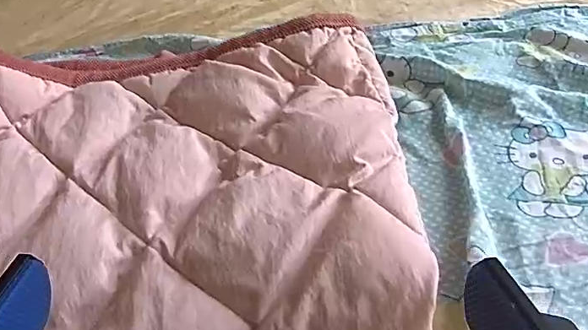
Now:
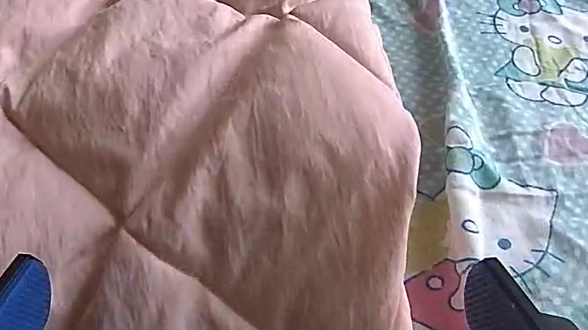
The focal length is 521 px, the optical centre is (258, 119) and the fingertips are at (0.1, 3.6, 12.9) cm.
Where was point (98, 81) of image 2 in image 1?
[234, 241]
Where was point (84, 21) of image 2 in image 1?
[209, 192]
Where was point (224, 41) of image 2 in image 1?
[313, 212]
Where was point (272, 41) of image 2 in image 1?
[344, 211]
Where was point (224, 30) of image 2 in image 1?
[312, 202]
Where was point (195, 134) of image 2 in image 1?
[301, 274]
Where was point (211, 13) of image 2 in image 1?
[301, 189]
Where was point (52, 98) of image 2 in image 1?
[202, 251]
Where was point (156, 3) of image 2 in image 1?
[263, 182]
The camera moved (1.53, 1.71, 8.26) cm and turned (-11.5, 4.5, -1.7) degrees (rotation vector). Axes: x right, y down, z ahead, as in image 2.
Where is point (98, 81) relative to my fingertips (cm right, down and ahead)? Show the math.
Match in image 1: (234, 241)
Lens distortion: small
Without the rotation = (234, 241) rotated by (11.5, -4.5, 1.7) degrees = (192, 133)
Shift in x = 192 - 98 = 94 px
Pixels from centre = 192 - 258 = -66 px
Depth = (focal length * move right - pixels from centre * move ahead) / shift = (521 * 1.53 - (-66) * 8.26) / 94 = (797.13 - (-545.16)) / 94 = 1342.29 / 94 = 14.3 cm
Right of the camera = (x - centre x) * depth / focal length = (98 - 258) * 14.3 / 521 = -4.4 cm
Down from the camera = (y - centre y) * depth / focal length = (81 - 119) * 14.3 / 521 = -1.0 cm
From the fingertips = (right, down, depth) - fingertips = (-4.4, -1.0, 14.3) - (0.1, 3.6, 12.9) = (-4.5, -4.6, 1.4) cm
Would the fingertips close on that exact spot? no
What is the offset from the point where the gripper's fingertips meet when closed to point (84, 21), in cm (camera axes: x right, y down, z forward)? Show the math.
Match in image 1: (209, 192)
Lens distortion: too large to triangulate
Depth ~ 16.4 cm
Right of the camera ~ -5.8 cm
Down from the camera ~ -3.3 cm
From the fingertips = (right, down, depth) - fingertips = (-5.8, -3.3, 16.4) - (0.1, 3.6, 12.9) = (-5.9, -6.9, 3.5) cm
Would the fingertips close on that exact spot? no
